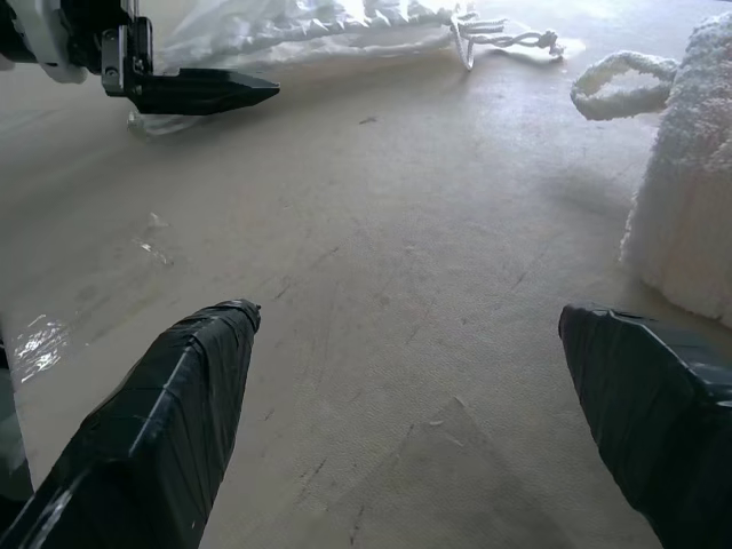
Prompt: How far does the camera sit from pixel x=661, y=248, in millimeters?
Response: Close to 122 millimeters.

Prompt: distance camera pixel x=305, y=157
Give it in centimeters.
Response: I'd say 20.8 centimeters.

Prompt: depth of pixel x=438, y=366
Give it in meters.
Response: Maybe 0.125 meters.

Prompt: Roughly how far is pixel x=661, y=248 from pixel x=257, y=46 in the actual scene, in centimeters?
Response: 23.3 centimeters

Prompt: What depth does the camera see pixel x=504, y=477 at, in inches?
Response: Depth: 4.0 inches.

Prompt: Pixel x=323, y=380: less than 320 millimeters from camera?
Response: yes

